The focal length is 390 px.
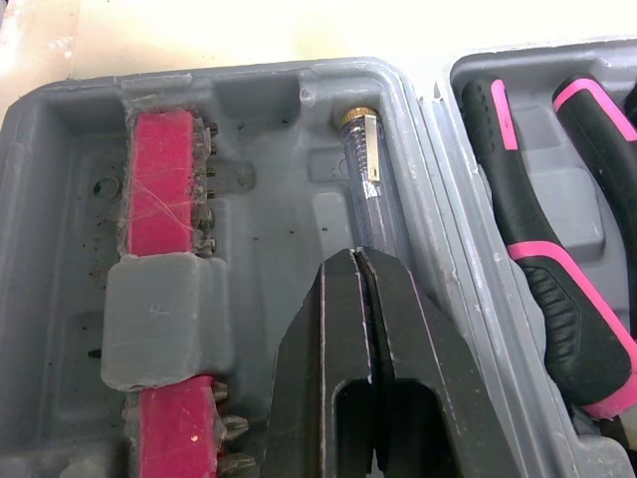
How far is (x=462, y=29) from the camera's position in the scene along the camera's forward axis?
0.15m

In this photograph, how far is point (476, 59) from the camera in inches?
4.73

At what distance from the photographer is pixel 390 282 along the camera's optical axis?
7.8 cm

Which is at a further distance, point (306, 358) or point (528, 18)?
point (528, 18)

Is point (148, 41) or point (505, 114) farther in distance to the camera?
point (148, 41)

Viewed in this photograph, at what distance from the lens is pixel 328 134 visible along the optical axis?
0.401 feet

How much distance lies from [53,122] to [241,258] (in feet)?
0.23

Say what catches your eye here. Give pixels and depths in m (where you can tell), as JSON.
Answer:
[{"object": "clear tester pen", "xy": [370, 184]}, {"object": "pink bit holder", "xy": [164, 184], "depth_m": 0.109}]

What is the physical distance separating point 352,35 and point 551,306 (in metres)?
0.12

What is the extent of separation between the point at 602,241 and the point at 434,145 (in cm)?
5.6

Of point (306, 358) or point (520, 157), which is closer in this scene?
point (306, 358)

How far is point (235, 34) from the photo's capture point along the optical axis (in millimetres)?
151

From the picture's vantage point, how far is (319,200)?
0.12 metres

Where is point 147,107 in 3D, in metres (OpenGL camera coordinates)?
(-0.051, 0.039, -0.115)

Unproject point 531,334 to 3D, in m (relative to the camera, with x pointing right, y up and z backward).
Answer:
(0.052, -0.023, -0.094)

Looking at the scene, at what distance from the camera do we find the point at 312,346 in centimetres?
6.3

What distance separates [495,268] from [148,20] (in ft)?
0.52

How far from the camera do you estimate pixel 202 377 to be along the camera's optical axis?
90 millimetres
